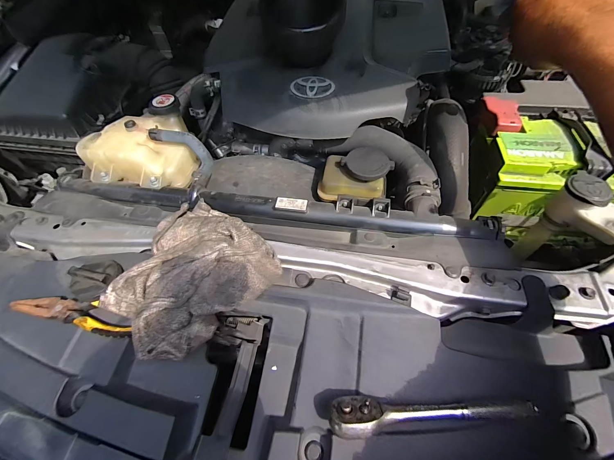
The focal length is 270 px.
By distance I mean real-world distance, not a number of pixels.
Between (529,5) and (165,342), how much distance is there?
52.8cm

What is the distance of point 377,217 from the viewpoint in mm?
378

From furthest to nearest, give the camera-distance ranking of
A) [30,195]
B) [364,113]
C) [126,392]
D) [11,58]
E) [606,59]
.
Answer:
[11,58] > [30,195] > [364,113] > [126,392] > [606,59]

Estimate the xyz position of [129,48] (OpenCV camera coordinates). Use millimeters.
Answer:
(-410, -421, 634)

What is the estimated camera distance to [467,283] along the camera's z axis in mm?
331

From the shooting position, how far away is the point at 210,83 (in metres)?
0.529

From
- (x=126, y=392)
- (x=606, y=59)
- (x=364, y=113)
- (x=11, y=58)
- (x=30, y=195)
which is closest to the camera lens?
(x=606, y=59)

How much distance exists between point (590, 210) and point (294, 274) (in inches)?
16.31

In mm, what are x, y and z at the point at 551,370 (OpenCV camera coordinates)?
(254, 147, 285)

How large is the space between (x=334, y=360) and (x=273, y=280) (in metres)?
0.117

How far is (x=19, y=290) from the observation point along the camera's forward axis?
1.223 feet

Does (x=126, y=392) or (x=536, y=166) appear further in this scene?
(x=536, y=166)

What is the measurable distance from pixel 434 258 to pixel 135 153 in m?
0.472

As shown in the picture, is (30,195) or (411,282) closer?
(411,282)

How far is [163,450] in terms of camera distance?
0.872ft

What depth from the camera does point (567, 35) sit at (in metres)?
0.256

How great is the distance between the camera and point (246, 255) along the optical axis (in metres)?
0.337

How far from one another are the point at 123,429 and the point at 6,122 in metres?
0.684

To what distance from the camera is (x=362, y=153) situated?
0.422m

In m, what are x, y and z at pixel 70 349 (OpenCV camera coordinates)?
(-0.280, 0.142, 0.325)

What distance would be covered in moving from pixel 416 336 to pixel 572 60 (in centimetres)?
31.0

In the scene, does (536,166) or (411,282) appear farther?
(536,166)

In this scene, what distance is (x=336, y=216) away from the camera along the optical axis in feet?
1.264
